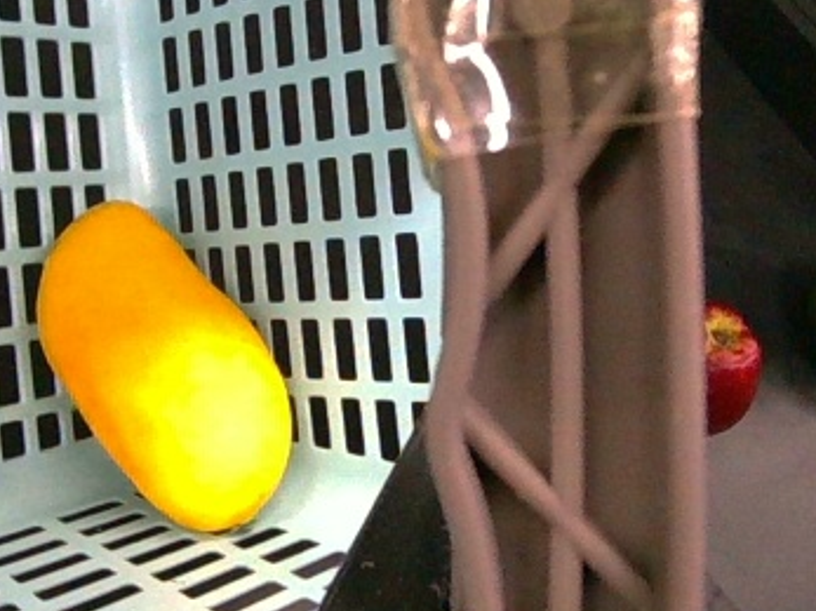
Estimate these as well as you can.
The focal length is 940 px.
Would turning the camera left reduce the error in centring the yellow mango?
yes
If this image were displayed mirrored, would the yellow mango show up on the left or right half?
right
